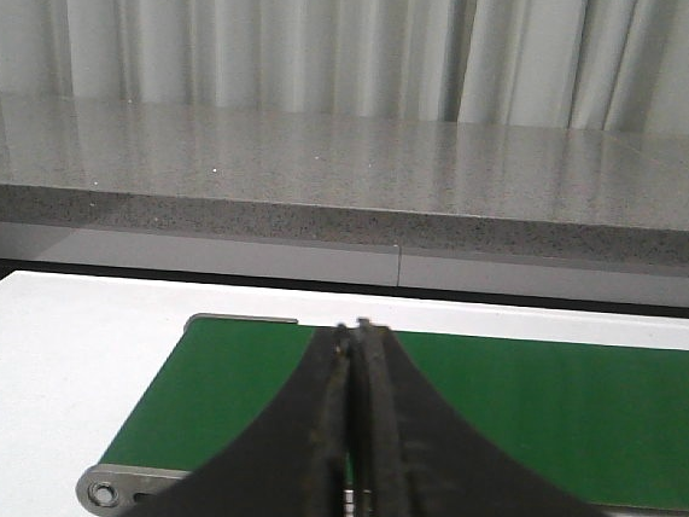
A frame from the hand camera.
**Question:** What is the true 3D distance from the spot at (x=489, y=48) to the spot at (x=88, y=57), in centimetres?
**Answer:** Looks like 75.8 cm.

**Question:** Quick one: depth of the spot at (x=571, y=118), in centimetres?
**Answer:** Roughly 116.1 cm from the viewpoint.

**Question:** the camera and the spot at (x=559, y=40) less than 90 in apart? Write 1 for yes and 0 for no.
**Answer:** 1

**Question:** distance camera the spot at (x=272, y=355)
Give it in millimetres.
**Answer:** Close to 385 mm.

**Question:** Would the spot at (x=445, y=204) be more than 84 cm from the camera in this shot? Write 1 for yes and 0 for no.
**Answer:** 0

